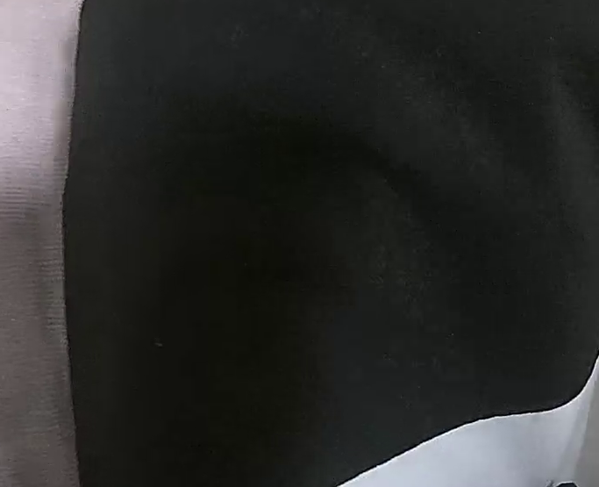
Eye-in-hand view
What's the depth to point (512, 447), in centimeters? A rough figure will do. 10 centimeters
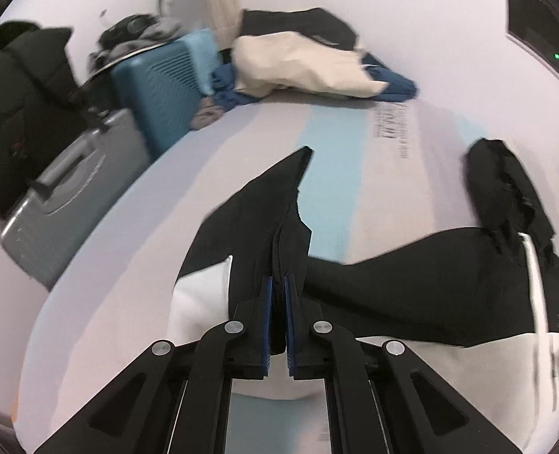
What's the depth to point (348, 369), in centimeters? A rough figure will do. 5 centimeters
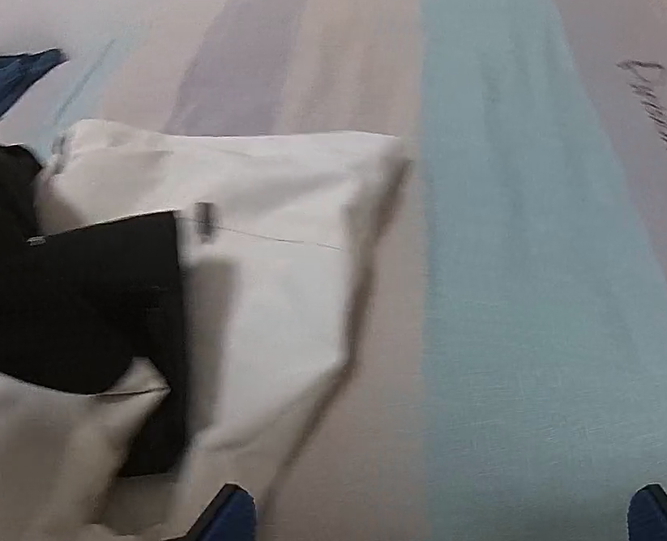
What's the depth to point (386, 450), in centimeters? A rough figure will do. 22 centimeters
